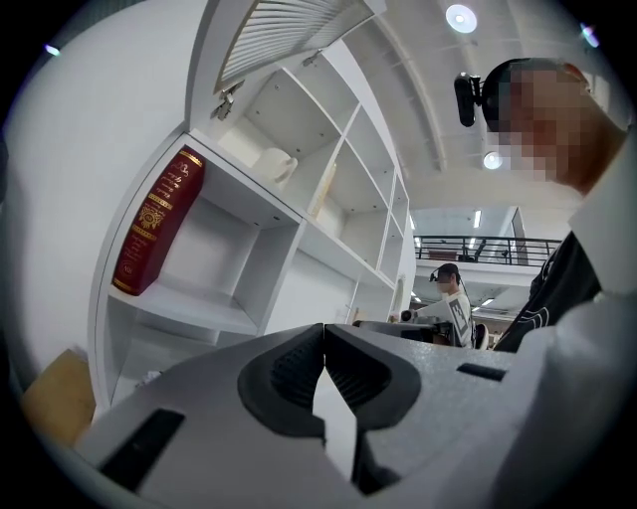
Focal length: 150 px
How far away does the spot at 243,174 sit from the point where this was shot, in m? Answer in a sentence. Measured from the camera, the spot at 243,174 is 0.222m away.
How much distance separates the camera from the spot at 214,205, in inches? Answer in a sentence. The range from the camera to the spot at 214,205 is 14.4in.
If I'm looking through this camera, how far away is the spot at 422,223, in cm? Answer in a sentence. The distance from the camera to the spot at 422,223 is 468.5cm.
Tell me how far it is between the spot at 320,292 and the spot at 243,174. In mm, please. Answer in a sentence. distance from the spot at 320,292 to the spot at 243,174 is roughly 584mm
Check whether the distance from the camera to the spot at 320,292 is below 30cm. no
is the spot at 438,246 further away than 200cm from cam yes
